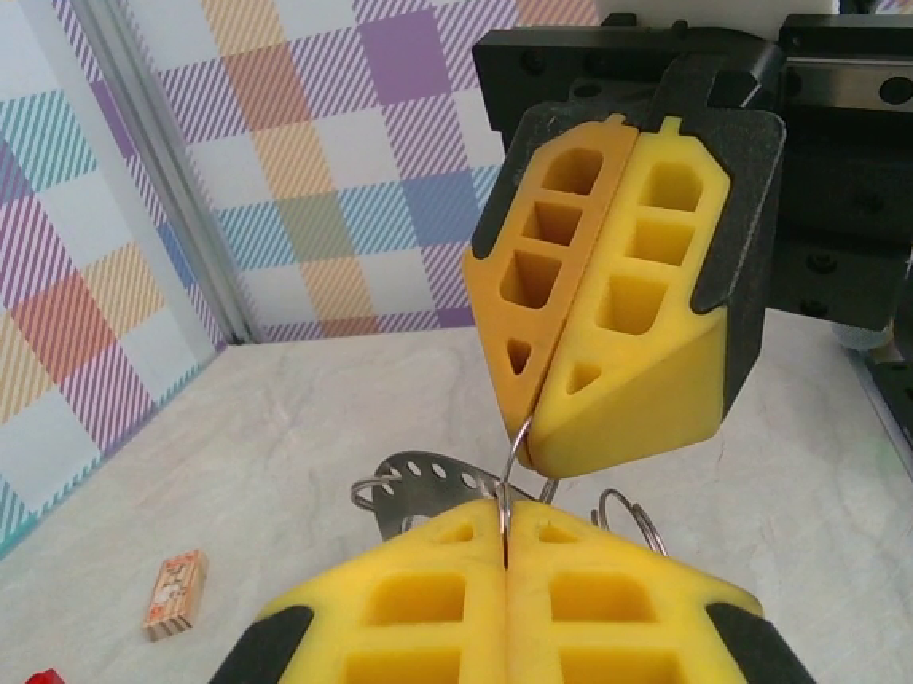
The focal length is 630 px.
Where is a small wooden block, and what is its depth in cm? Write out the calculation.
Pixel: (171, 613)
Endpoints: (165, 637), (186, 552)
Apparent span = sqrt((186 - 165)^2 + (637 - 552)^2) = 88 px
Real span: about 6.1 cm
Distance from the camera = focal length * real span / apparent span = 630 * 6.1 / 88 = 43.7 cm
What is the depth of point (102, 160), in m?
0.717
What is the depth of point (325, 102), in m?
0.729
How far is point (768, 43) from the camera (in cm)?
11.9
